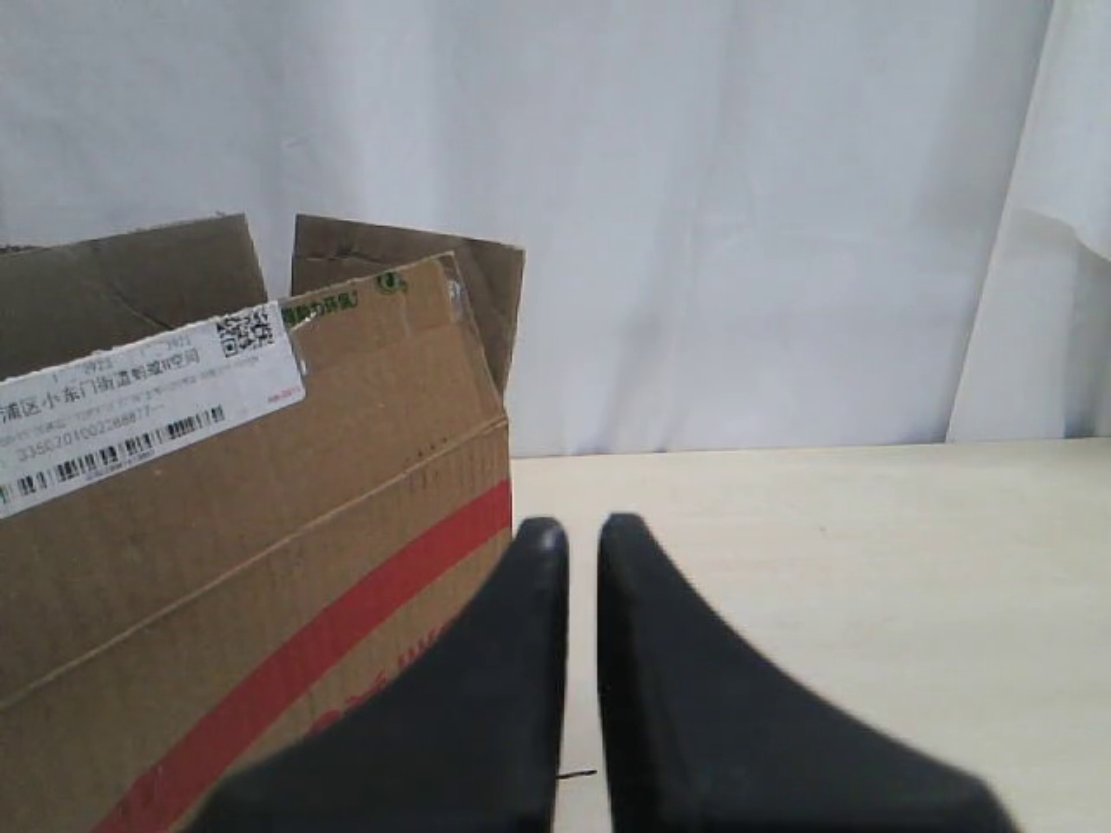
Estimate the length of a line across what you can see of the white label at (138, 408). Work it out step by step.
True size ≈ 3.0 cm
Edge pixels: (115, 347), (157, 457)
Apparent size = √((157 - 115)² + (457 - 347)²) = 118 px
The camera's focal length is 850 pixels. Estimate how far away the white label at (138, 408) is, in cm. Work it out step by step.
Depth = focal length × true size / apparent size = 850 × 3.0 / 118 = 21.6 cm
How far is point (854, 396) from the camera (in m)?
0.715
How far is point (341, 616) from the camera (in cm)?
28.4
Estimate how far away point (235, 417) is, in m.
0.241
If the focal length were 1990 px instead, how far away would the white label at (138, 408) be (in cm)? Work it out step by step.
Depth = focal length × true size / apparent size = 1990 × 3.0 / 118 = 50.6 cm
